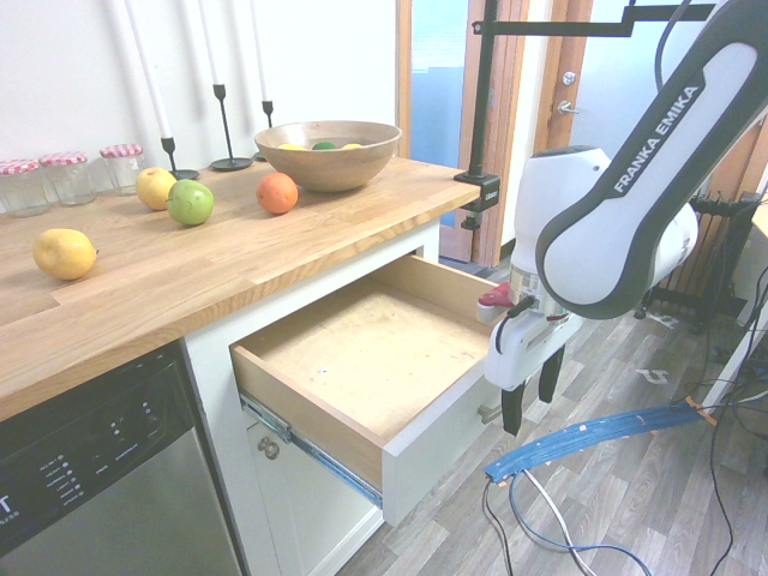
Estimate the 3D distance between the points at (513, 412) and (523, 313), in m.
0.14
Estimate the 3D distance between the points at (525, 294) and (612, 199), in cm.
18.3
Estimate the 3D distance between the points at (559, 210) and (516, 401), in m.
0.23
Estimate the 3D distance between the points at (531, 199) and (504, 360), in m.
0.17
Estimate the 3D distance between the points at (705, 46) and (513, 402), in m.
0.40
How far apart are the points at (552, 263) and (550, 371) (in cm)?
28.3
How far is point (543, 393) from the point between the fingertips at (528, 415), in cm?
4.3
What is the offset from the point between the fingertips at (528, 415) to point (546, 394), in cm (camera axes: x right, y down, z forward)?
3.0, -2.5, 1.8
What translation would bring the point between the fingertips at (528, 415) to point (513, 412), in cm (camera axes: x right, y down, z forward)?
-3.6, -1.9, -5.3
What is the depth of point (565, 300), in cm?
40.5
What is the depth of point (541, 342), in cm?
55.0
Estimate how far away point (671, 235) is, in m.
0.40
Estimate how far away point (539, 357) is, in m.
0.56
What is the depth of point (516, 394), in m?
0.56
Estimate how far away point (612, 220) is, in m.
0.36
